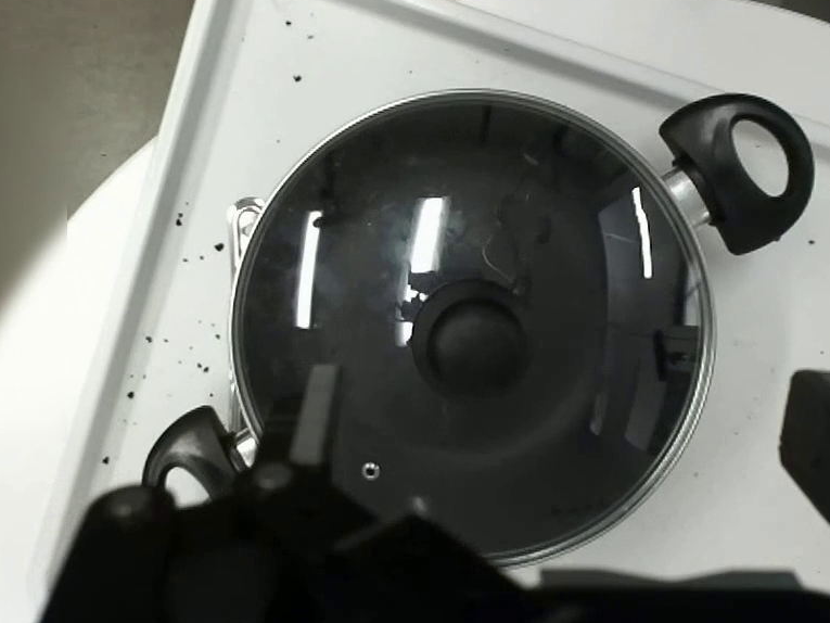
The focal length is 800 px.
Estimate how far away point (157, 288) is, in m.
0.542
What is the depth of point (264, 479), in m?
0.114
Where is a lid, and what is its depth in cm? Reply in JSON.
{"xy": [553, 230], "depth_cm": 46.5}
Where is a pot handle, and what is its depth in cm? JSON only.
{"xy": [731, 175], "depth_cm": 40.0}
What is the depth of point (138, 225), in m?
0.513
